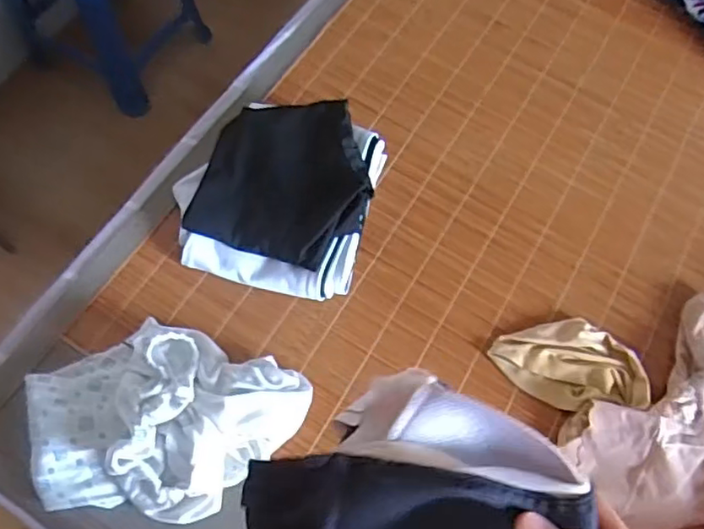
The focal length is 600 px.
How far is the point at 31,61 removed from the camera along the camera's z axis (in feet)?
4.620

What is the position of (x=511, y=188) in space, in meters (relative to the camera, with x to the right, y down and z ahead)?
(0.236, -0.111, 0.886)

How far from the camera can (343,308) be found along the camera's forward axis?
31.04 inches

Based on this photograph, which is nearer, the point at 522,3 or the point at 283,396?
the point at 283,396

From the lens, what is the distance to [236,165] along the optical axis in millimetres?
806

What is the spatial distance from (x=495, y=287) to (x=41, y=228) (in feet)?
3.755

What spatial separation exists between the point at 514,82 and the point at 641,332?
43.7 cm

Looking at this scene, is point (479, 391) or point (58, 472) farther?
point (479, 391)

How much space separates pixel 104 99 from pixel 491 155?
1.052 m

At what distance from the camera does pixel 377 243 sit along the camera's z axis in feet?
2.740

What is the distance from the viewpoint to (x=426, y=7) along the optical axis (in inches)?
39.77

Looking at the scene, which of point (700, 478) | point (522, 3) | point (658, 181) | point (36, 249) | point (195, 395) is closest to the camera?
point (195, 395)

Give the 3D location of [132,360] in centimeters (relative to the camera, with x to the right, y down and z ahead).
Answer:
(-25.4, 11.1, 69.5)

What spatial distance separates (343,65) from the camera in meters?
0.957

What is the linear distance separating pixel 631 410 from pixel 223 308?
51.4 cm

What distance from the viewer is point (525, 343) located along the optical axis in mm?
778

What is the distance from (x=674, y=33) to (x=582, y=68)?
0.583ft

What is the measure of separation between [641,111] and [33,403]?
971 mm

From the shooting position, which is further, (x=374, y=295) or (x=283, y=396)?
(x=374, y=295)

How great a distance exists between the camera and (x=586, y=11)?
104.9 cm

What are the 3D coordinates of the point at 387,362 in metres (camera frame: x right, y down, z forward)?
(0.046, 0.124, 0.765)

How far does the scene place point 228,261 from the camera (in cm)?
78.3

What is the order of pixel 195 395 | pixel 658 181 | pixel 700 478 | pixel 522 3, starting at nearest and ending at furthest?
pixel 195 395
pixel 700 478
pixel 658 181
pixel 522 3
